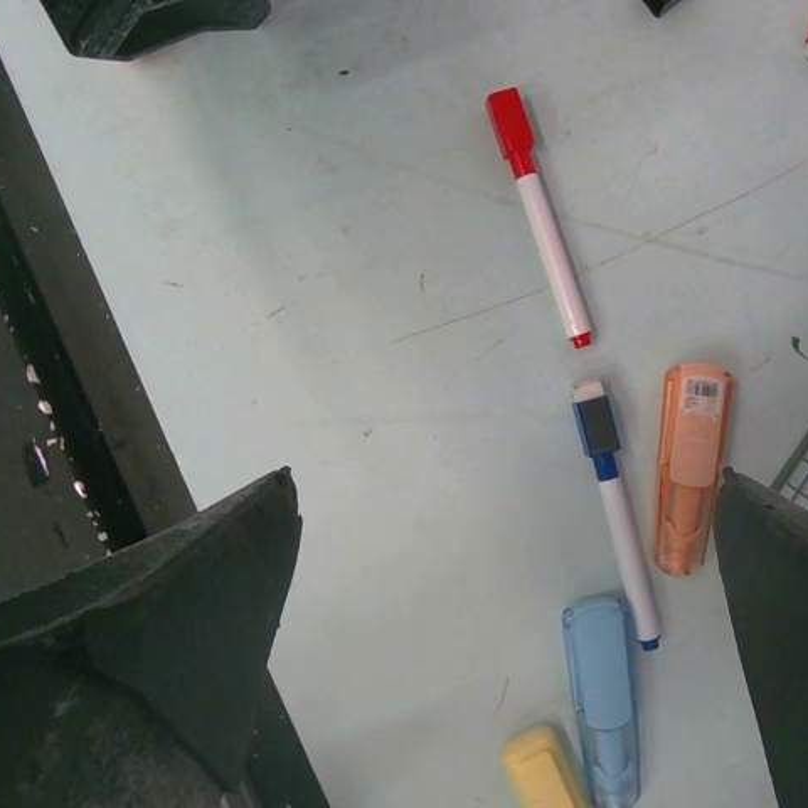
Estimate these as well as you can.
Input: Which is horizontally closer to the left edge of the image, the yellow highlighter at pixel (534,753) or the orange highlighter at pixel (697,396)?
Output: the yellow highlighter
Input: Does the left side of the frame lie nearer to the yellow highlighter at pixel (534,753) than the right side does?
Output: no
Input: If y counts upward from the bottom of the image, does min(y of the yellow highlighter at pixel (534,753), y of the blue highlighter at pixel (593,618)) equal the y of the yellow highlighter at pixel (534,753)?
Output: yes
